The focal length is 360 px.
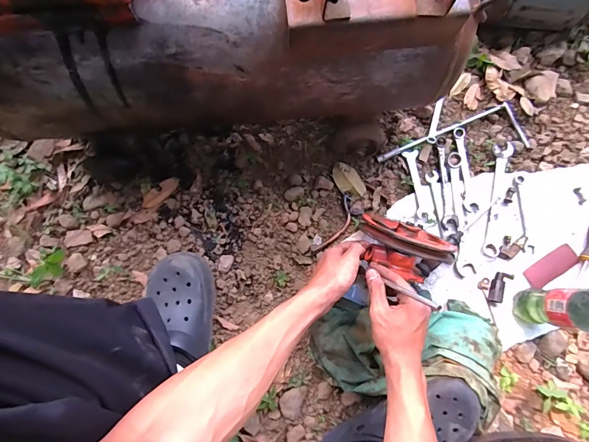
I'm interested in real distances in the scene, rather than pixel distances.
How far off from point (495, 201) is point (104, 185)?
2.317 feet

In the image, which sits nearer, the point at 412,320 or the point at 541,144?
the point at 412,320

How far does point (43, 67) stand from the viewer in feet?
1.38

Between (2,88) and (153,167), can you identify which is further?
(153,167)

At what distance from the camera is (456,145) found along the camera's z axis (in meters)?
0.68

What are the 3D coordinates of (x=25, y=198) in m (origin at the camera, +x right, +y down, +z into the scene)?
(-0.484, -0.040, 0.645)

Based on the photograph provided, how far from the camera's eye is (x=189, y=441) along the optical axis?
0.30 metres

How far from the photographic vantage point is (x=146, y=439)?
282 millimetres

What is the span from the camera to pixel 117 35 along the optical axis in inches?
16.21

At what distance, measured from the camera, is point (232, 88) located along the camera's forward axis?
466 mm

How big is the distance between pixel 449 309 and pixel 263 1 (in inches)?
21.30

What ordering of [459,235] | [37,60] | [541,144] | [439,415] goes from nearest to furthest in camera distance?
[37,60], [439,415], [459,235], [541,144]

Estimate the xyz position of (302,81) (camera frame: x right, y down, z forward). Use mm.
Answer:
(11, -182, 467)

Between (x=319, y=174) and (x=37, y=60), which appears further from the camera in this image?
(x=319, y=174)

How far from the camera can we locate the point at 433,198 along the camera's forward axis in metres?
0.66

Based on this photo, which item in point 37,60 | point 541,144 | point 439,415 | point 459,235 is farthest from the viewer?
point 541,144

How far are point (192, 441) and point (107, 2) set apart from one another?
17.39 inches

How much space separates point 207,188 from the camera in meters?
0.66

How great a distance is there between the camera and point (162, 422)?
0.970 ft

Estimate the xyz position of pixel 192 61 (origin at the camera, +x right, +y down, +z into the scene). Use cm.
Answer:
(-12.3, -19.3, 43.4)

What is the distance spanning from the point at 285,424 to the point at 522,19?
844 mm

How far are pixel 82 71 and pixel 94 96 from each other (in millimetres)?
31

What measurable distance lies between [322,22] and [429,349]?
0.49m
